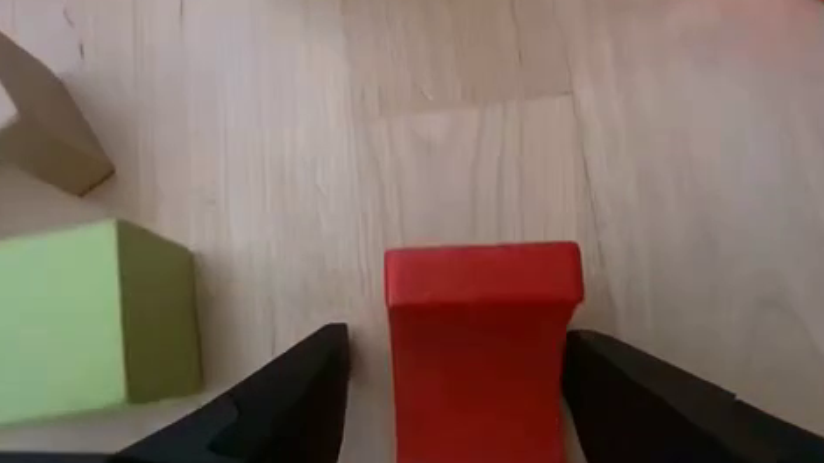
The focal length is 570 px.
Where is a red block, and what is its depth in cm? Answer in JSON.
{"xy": [483, 300], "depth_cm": 8.2}
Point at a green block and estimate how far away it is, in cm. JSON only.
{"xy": [20, 328], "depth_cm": 8.7}
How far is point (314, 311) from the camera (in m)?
0.112
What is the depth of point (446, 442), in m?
0.095
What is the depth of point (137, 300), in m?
0.091
